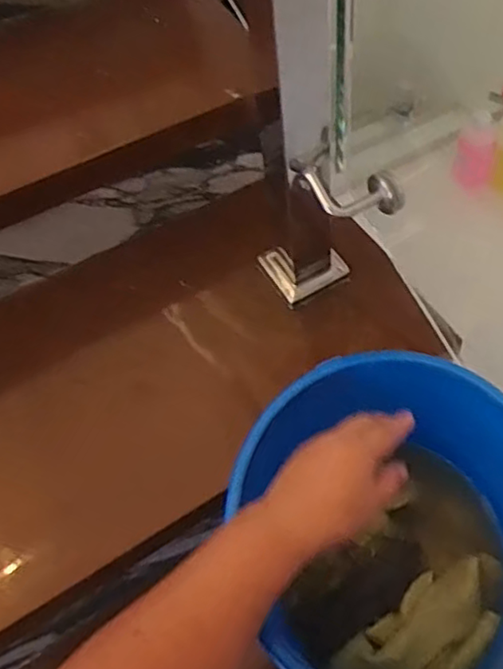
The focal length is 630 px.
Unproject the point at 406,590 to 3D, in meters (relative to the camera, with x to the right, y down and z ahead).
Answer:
(0.146, 0.229, 0.623)

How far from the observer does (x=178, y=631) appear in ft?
1.341

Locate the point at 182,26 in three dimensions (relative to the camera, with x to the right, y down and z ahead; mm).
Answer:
(-111, -492, 957)

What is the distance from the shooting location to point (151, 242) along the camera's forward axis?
33.77 inches

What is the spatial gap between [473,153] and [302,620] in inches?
55.01

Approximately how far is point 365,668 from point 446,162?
141.7 centimetres

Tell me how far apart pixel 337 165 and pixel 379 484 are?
340mm

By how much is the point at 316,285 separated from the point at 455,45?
2.125 metres

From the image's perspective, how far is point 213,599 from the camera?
412 millimetres

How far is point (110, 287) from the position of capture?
2.914 ft

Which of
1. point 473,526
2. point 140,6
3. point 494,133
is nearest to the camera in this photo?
point 473,526

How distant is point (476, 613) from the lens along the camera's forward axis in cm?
60.9

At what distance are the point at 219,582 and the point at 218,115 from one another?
0.517 m

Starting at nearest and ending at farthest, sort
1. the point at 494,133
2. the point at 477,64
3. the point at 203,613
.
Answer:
the point at 203,613
the point at 494,133
the point at 477,64

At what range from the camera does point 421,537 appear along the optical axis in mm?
654

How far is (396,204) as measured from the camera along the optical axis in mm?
588

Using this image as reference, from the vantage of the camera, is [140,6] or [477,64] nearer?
[140,6]

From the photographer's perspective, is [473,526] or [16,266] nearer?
[473,526]

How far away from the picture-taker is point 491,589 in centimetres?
61.9

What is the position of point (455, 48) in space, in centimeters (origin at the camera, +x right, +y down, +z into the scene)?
(84.2, -118.1, 237.9)

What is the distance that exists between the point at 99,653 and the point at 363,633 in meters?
0.279

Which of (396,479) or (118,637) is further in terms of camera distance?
(396,479)

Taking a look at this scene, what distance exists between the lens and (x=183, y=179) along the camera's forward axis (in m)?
0.781
